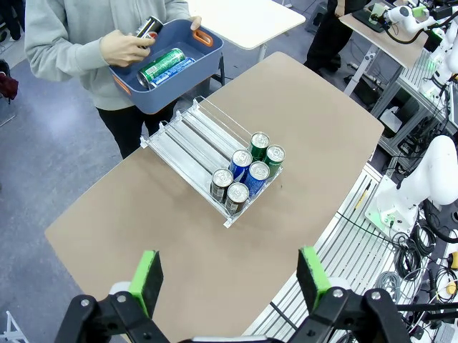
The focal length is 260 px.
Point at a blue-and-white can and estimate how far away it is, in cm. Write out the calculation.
Pixel: (242, 158)
Opposite edges: (230, 162), (248, 168)
Span in the image = √((248 − 230)² + (168 − 162)²) = 19 px
True span ≈ 4.8 cm
Depth = focal length × true span / span in the image = 260 × 4.8 / 19 = 65.7 cm
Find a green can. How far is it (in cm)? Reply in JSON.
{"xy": [169, 60], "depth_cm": 61.7}
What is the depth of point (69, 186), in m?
1.568
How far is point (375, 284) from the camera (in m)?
0.788
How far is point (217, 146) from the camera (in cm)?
80.7
